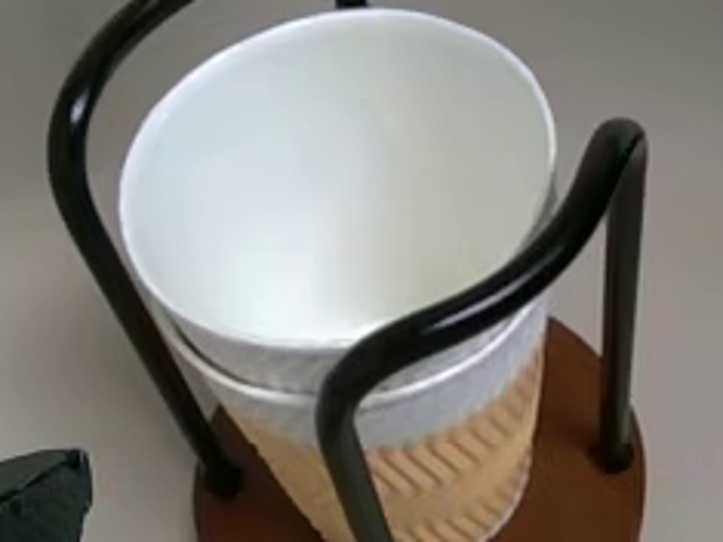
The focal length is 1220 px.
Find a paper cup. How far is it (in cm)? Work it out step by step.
Position in the image: (343, 170)
Endpoints: (154, 297), (514, 55)
Apparent size = √((514 − 154)² + (297 − 55)²) = 434 px
Physical size ≈ 6.9 cm
Depth = focal length × physical size ÷ apparent size = 1220 × 6.9 ÷ 434 = 19.4 cm
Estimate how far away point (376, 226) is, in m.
0.215
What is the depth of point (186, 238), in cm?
20.2
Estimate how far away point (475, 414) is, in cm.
20.5
